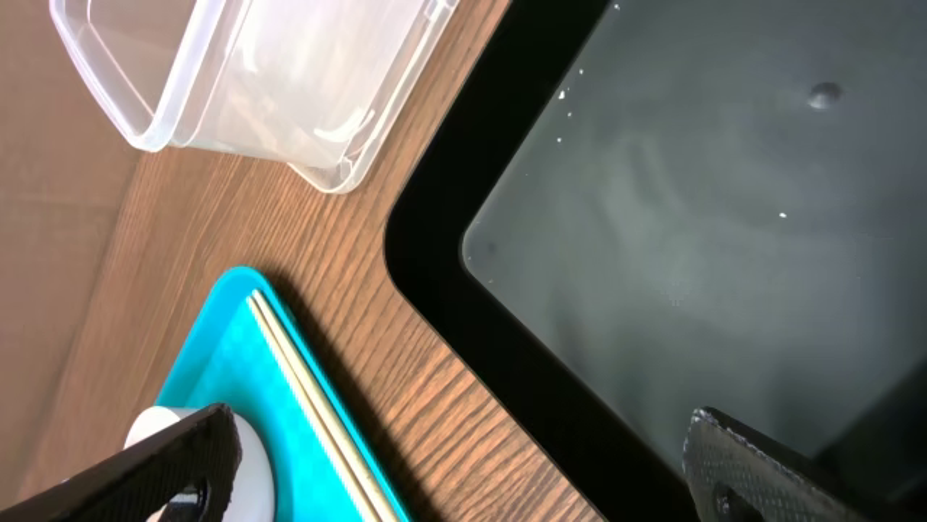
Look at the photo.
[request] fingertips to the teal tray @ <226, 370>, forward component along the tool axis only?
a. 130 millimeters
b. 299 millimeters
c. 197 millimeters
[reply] c. 197 millimeters
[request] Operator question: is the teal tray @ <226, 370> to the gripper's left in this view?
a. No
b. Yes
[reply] b. Yes
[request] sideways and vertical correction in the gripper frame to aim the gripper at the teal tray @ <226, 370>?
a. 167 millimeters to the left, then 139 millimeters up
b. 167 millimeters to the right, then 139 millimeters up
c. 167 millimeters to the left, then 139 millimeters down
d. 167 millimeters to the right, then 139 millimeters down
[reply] c. 167 millimeters to the left, then 139 millimeters down
